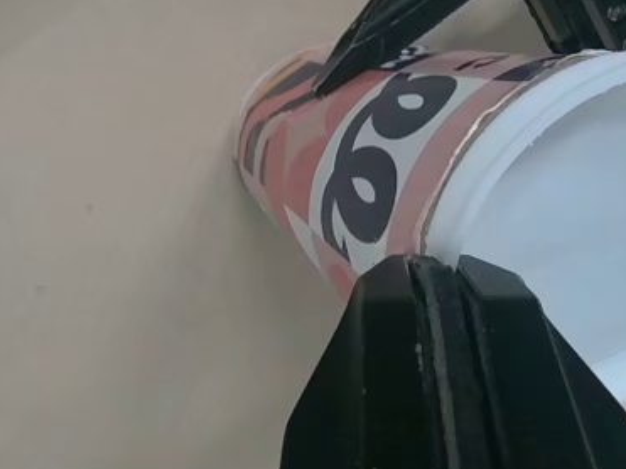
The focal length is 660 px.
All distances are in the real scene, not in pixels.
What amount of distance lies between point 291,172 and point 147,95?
0.291 ft

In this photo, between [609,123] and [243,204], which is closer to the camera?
[609,123]

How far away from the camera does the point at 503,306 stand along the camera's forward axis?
0.073 metres

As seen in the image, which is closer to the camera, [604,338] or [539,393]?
[539,393]

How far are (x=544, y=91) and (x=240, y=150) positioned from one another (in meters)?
0.144

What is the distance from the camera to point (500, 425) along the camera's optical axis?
61 millimetres

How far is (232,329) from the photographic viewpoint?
0.259 metres

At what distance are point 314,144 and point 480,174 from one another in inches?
2.36

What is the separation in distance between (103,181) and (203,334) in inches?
2.69

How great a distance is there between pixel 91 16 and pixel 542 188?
159 millimetres

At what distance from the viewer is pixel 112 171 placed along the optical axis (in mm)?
230

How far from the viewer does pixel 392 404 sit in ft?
0.206

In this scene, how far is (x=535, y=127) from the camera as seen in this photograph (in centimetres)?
9.5

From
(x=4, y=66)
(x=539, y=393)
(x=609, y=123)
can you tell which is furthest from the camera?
(x=4, y=66)

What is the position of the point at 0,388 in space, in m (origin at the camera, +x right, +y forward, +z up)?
(-0.110, 0.245, -0.054)

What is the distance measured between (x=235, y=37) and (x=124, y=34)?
0.117 feet

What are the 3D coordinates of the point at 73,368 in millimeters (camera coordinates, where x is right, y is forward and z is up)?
(-86, 249, -48)

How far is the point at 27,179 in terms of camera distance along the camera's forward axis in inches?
8.83

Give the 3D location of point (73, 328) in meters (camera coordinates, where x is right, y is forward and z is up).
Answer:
(-0.085, 0.244, -0.033)

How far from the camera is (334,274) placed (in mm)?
135

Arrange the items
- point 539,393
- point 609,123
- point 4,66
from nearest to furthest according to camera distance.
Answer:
point 539,393 < point 609,123 < point 4,66

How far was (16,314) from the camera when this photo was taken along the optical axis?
0.238m

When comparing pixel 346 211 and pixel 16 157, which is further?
pixel 16 157
